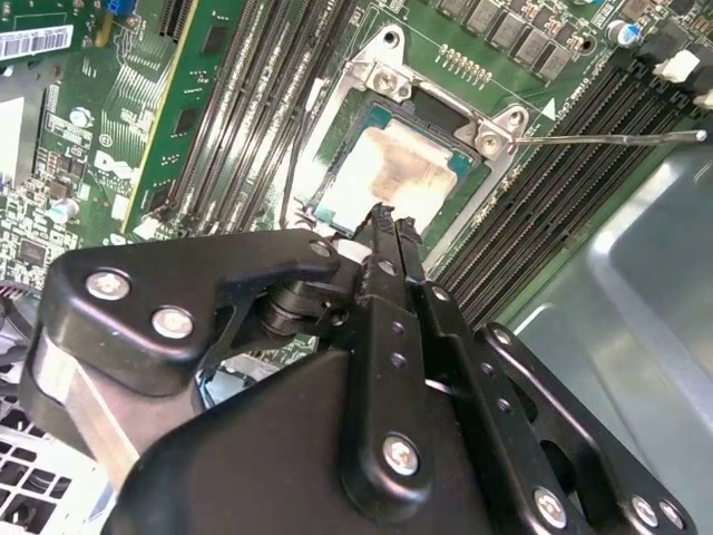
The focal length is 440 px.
From this vantage point, how far off is the spot at 471,58? Tell me briefly.
Answer:
15.8cm.
Give me the depth of the spot at 615,168. Answer in a sentence.
Answer:
The camera is 17.8cm from the spot at 615,168.
what depth is the spot at 238,64 at
Tell me briefly.
Answer:
15.9cm or so.
Say how far the spot at 238,64 is from the spot at 615,168. Answer in a sentence.
Answer:
That's roughly 15.2cm.
How far away from the viewer does the spot at 162,256 sit? Answer in a sentence.
Answer:
I'd estimate 8.0cm.
